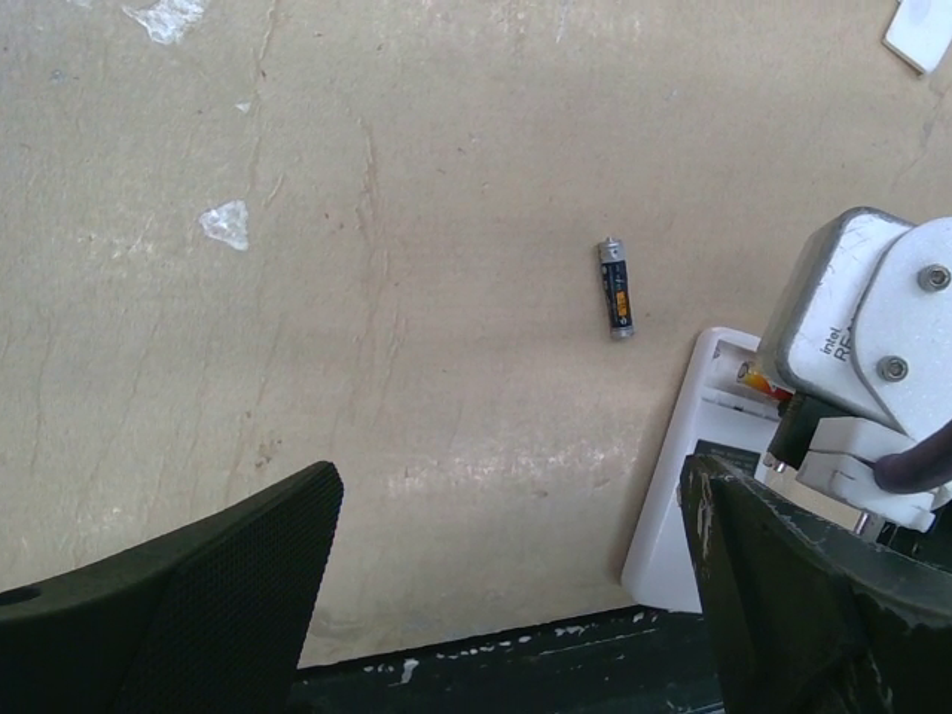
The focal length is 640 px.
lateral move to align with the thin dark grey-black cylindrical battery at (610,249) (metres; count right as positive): +0.03
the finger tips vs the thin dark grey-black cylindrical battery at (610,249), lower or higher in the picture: lower
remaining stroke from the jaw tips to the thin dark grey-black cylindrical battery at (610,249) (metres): 0.14
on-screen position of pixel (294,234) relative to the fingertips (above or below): above
